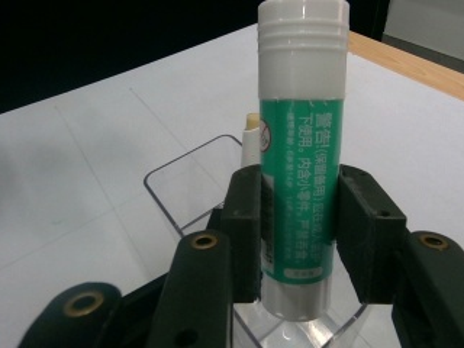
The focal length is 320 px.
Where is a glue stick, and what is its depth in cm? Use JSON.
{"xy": [302, 25], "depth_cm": 7.9}
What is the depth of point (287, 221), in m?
0.093
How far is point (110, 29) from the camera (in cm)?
63.0
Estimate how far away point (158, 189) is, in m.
0.188
